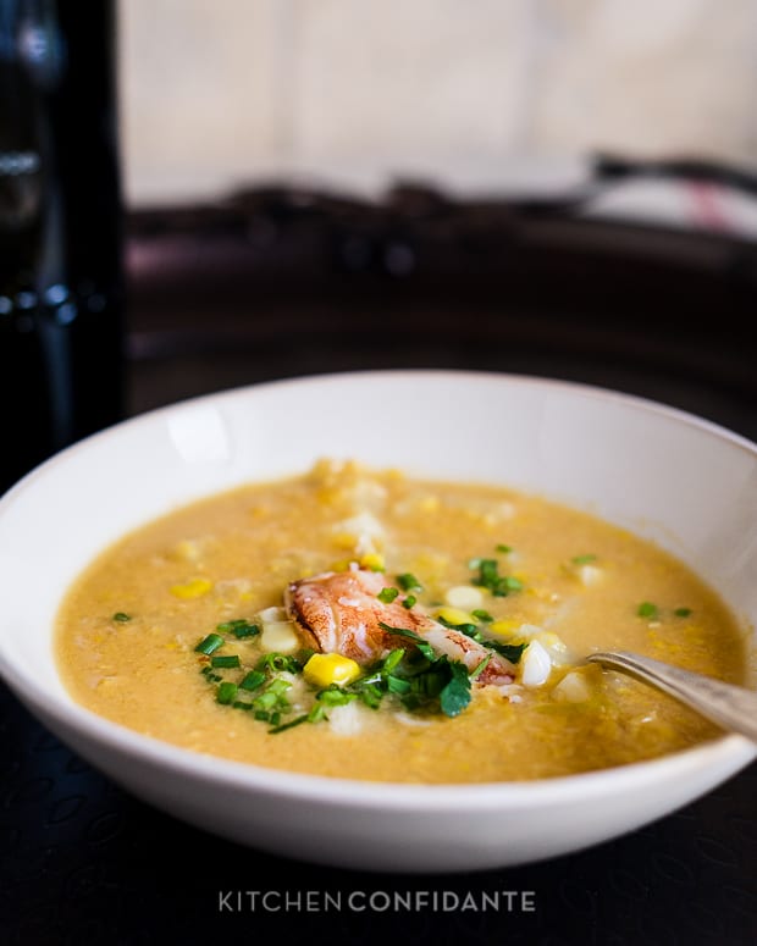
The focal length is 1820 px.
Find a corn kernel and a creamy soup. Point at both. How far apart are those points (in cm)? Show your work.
Corn kernel: at (331, 670), depth ~ 38.0 cm
Creamy soup: at (390, 631), depth ~ 39.2 cm
Offset in the image plane ~ 1.4 cm
Depth offset = 39.2 - 38.0 = 1.2 cm
Total distance = sqrt(offset in the image plane**2 + depth offset**2) = sqrt(1.4**2 + 1.2**2) = 1.8 cm
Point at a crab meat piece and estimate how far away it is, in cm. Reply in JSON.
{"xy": [363, 618], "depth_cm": 39.4}
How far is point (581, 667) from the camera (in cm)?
39.5
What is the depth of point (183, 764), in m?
0.317
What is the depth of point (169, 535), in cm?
46.0
